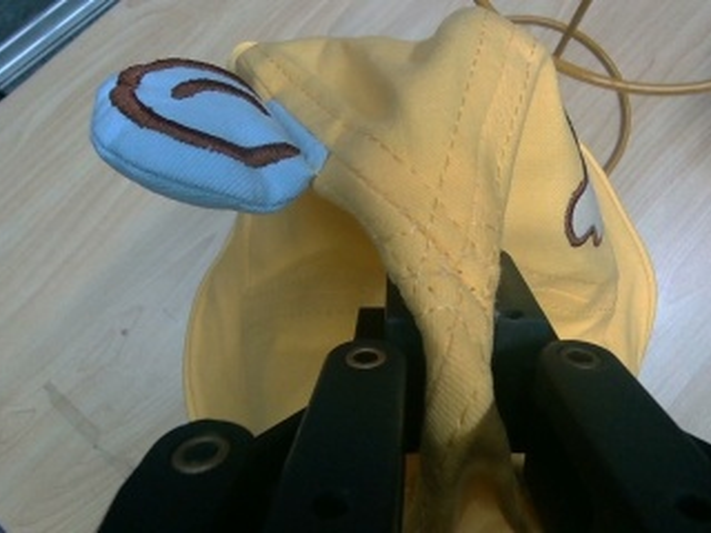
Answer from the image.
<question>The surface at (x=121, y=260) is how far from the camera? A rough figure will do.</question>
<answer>The range from the camera to the surface at (x=121, y=260) is 368 millimetres.</answer>
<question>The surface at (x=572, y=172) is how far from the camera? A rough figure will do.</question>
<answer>The range from the camera to the surface at (x=572, y=172) is 142 millimetres.</answer>
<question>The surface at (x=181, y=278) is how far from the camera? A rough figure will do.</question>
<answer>The range from the camera to the surface at (x=181, y=278) is 363 millimetres.</answer>
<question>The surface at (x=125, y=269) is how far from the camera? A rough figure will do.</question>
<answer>The range from the camera to the surface at (x=125, y=269) is 367 millimetres.</answer>
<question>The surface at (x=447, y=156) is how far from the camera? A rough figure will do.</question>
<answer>The range from the camera to the surface at (x=447, y=156) is 95 millimetres.</answer>
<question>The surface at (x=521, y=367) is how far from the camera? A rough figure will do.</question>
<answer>The range from the camera to the surface at (x=521, y=367) is 80 millimetres.</answer>
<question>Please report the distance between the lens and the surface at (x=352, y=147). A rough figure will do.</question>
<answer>The range from the camera to the surface at (x=352, y=147) is 98 millimetres.</answer>
